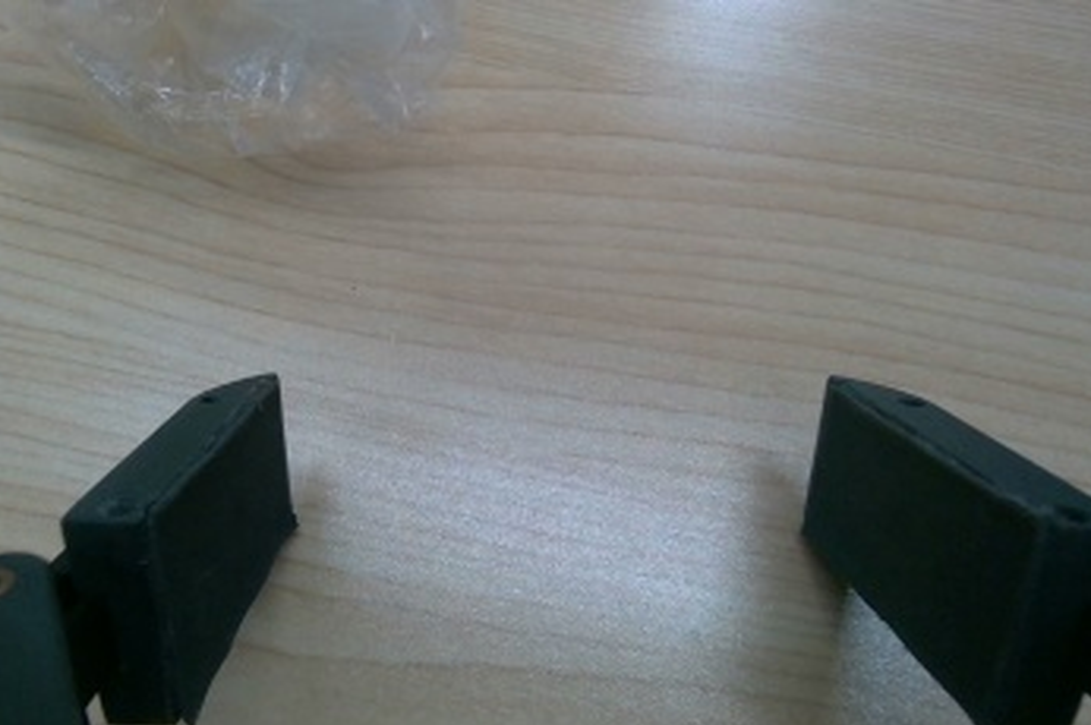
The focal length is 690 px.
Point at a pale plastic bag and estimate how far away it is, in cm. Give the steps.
Position in the image: (231, 77)
Opposite edges: (80, 77), (436, 77)
Span in pixels = 436 − 80 = 356 px
True span ≈ 6.8 cm
Depth = focal length × true span ÷ span in pixels = 690 × 6.8 ÷ 356 = 13.2 cm
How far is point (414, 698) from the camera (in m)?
0.092
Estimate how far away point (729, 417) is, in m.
0.112
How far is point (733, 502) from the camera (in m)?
0.105
